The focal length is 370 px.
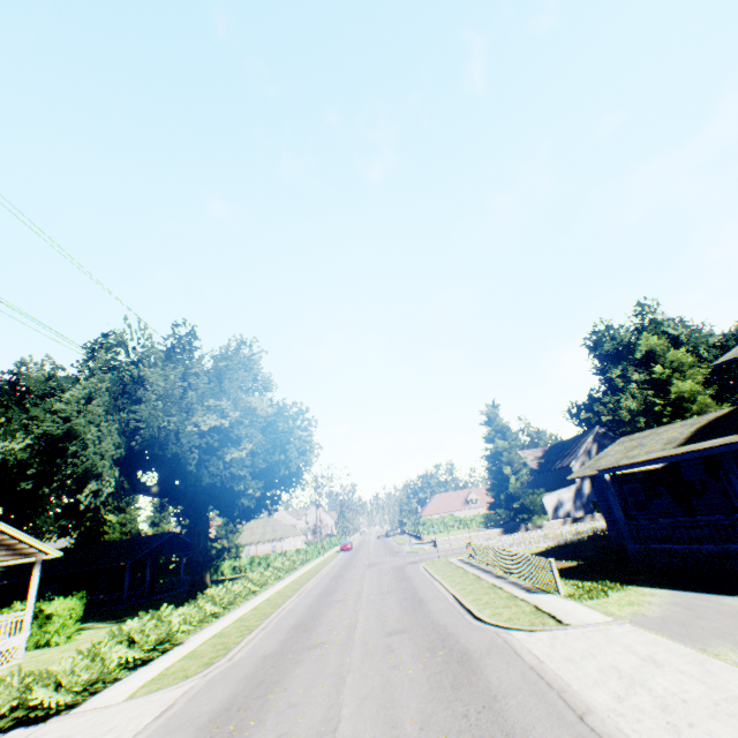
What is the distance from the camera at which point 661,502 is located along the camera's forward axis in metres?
19.8

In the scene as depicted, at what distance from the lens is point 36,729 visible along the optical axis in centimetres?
951

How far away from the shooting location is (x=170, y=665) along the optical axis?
12.8 metres

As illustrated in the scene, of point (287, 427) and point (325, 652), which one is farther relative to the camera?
point (287, 427)

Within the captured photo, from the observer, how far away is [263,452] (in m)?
30.0

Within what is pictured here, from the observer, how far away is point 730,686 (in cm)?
657

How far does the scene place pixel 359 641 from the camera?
1248cm

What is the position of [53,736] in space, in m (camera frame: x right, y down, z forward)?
(-7.56, 8.80, 8.84)

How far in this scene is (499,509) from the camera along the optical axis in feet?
147

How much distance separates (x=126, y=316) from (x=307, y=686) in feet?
93.5

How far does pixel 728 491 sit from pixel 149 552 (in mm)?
43564

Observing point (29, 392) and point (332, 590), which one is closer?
point (332, 590)

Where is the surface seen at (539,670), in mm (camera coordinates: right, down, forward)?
(3842, 6812, 8336)

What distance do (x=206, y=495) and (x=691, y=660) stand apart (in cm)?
3239

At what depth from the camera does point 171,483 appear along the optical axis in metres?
28.0

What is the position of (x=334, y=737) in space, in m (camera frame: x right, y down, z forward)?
(-0.64, 6.98, 6.99)

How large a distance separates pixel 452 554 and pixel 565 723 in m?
29.3

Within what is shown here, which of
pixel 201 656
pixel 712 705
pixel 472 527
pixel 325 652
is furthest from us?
pixel 472 527

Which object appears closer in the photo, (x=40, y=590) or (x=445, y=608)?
(x=445, y=608)

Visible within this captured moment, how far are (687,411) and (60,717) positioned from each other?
135 feet

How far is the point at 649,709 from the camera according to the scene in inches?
245

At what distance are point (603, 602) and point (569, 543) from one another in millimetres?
18008

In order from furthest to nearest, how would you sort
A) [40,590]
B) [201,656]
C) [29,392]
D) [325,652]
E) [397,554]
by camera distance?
[29,392] → [397,554] → [40,590] → [201,656] → [325,652]
